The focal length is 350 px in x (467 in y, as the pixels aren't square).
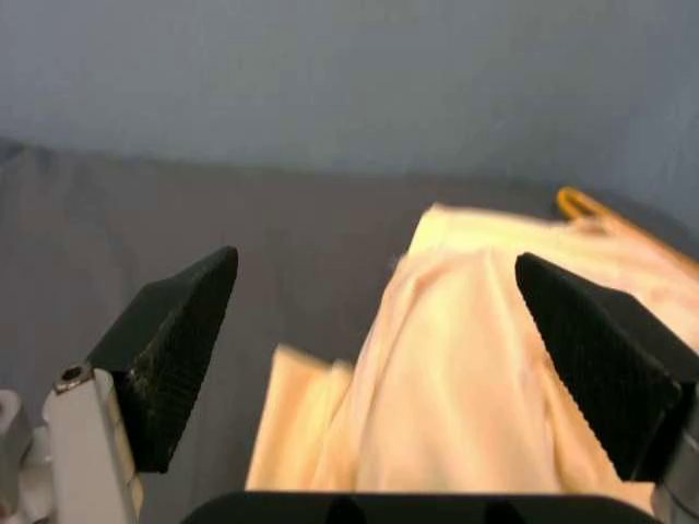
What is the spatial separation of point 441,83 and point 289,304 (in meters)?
0.275

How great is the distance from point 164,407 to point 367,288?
26.7 centimetres

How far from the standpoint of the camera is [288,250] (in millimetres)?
350

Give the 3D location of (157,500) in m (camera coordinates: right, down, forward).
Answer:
(-0.112, 0.106, 0.210)

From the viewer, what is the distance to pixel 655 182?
586mm

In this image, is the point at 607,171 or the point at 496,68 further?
the point at 607,171

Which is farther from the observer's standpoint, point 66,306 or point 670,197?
point 670,197

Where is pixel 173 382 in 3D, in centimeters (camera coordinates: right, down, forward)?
(-4.1, 2.1, 8.5)

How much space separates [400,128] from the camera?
44.7 centimetres

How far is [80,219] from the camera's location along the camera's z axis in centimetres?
31.9

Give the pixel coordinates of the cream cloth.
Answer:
[469, 381]

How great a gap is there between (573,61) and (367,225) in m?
0.316

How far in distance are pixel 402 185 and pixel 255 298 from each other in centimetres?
24.6

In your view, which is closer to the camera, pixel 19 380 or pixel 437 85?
pixel 19 380

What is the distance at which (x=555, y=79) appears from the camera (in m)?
0.457

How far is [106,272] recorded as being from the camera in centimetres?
29.0

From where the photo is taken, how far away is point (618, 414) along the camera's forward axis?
0.275 ft

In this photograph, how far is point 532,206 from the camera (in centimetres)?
50.2
